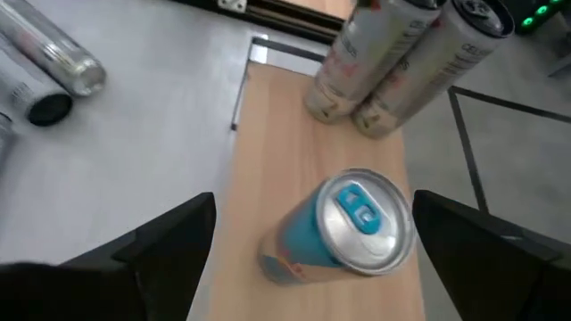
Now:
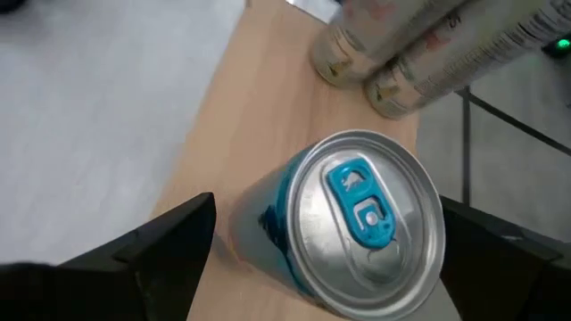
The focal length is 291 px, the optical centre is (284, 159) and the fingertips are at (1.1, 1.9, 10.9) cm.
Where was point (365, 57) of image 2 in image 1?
[346, 100]
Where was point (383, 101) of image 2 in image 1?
[369, 127]
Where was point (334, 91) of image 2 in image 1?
[329, 127]
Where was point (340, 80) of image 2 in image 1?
[331, 119]
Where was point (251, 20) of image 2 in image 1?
[253, 88]
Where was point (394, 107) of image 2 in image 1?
[380, 130]
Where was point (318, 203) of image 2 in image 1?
[334, 214]
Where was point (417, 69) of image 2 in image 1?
[388, 101]
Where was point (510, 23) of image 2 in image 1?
[442, 63]
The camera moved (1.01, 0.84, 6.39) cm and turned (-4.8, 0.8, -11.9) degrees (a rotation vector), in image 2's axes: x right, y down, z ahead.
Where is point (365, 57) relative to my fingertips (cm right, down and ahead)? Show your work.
In image 1: (346, 100)
Lens distortion: small
Corrected for the turn = (346, 100) rotated by (4.8, -0.8, 11.9) degrees = (356, 89)
Disparity in y = 89 - 57 = 32 px
Pixels from centre = 89 - 159 = -70 px
Depth = (focal length * move down - pixels from centre * move ahead) / disparity = (291 * 0.84 - (-70) * 6.39) / 32 = (244.44 - (-447.3)) / 32 = 691.74 / 32 = 21.6 cm
Right of the camera = (x - centre x) * depth / focal length = (365 - 284) * 21.6 / 291 = 6.0 cm
Down from the camera = (y - centre y) * depth / focal length = (57 - 159) * 21.6 / 291 = -7.6 cm
Offset = (right, down, depth) - fingertips = (6.0, -7.6, 21.6) - (1.1, 1.9, 10.9) = (4.9, -9.5, 10.7) cm
Between the fingers? no
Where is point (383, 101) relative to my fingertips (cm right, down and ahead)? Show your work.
In image 1: (369, 127)
Lens distortion: small
Corrected for the turn = (369, 127) rotated by (4.8, -0.8, 11.9) degrees = (373, 120)
Disparity in y = 120 - 101 = 19 px
Pixels from centre = 120 - 159 = -39 px
Depth = (focal length * move down - pixels from centre * move ahead) / disparity = (291 * 0.84 - (-39) * 6.39) / 19 = (244.44 - (-249.21)) / 19 = 493.65 / 19 = 26.0 cm
Right of the camera = (x - centre x) * depth / focal length = (383 - 284) * 26.0 / 291 = 8.8 cm
Down from the camera = (y - centre y) * depth / focal length = (101 - 159) * 26.0 / 291 = -5.2 cm
Offset = (right, down, depth) - fingertips = (8.8, -5.2, 26.0) - (1.1, 1.9, 10.9) = (7.7, -7.1, 15.1) cm
Between the fingers? no
